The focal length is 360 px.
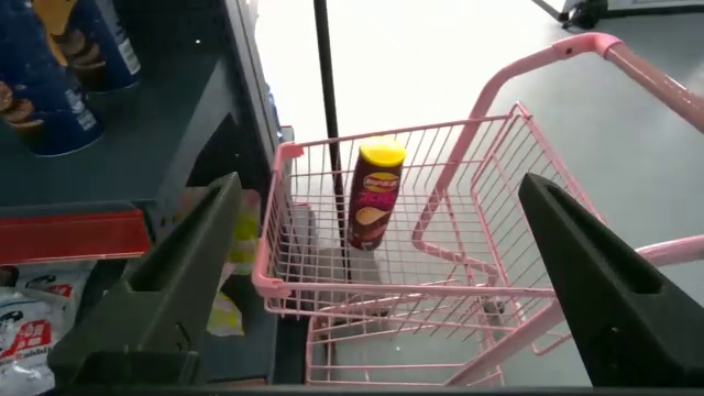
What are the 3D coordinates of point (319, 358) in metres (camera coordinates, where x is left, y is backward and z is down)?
(0.078, -0.915, 0.408)

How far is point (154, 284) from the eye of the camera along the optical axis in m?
0.08

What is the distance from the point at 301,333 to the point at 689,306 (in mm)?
862

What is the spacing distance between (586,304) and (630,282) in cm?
1.1

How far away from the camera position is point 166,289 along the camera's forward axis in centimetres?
7.6

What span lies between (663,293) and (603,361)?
0.77 inches

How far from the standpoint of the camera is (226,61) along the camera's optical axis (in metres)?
0.42

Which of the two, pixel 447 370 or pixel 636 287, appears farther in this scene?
pixel 447 370

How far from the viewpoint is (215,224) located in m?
0.10

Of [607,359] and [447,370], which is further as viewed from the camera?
[447,370]

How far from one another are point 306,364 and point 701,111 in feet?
2.60

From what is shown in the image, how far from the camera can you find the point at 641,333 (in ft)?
0.22

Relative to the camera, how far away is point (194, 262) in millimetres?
86

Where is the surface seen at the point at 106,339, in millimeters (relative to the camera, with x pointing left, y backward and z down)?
(44, -64, 25)

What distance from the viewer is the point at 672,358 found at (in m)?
0.06

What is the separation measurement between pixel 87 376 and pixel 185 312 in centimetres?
2.2

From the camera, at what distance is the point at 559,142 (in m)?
1.69

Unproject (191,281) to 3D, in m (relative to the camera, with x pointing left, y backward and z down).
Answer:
(0.037, -0.085, 0.020)

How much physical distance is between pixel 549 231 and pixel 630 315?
34 millimetres

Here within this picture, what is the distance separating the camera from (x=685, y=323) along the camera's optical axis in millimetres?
68
